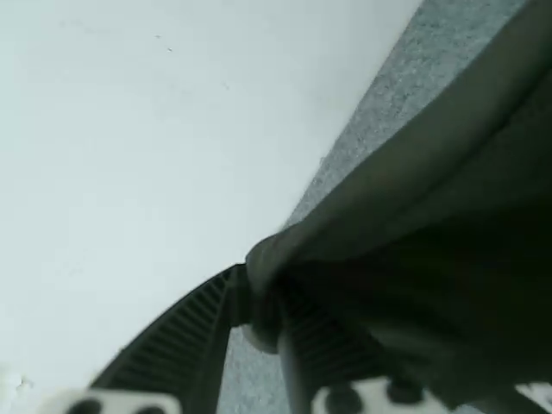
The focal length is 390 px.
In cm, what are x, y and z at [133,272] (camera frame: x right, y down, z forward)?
(-14.7, 6.7, 40.5)

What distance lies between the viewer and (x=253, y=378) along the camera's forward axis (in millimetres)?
407

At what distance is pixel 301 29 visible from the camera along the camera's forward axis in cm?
33.5

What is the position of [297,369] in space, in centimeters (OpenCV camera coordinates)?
(0.5, 3.6, 8.6)

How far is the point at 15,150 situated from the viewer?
0.30 meters

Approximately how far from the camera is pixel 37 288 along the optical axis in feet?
1.24

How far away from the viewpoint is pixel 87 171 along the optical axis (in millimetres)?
329

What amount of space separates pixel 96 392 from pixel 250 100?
304 mm

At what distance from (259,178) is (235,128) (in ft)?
0.20

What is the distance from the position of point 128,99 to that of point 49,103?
0.183ft

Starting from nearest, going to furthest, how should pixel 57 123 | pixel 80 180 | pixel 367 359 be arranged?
pixel 367 359 → pixel 57 123 → pixel 80 180

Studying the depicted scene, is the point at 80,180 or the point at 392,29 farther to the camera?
the point at 392,29

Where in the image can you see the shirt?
[431, 216]

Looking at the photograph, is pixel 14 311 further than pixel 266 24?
Yes

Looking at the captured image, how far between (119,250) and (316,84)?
0.817 feet

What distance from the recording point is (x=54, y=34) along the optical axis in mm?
270

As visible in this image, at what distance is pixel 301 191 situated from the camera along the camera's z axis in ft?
1.39

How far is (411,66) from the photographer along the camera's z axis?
350 millimetres
